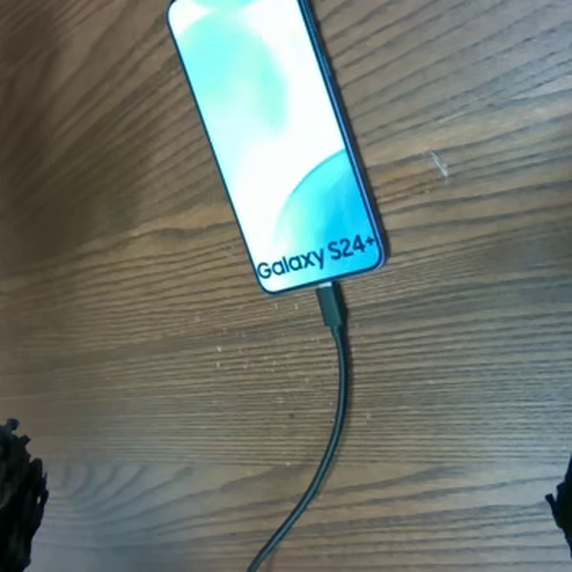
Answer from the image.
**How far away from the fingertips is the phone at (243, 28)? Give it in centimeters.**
Close to 21.7cm.

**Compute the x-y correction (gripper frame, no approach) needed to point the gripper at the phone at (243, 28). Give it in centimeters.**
It's 3.3cm left and 7.4cm up.

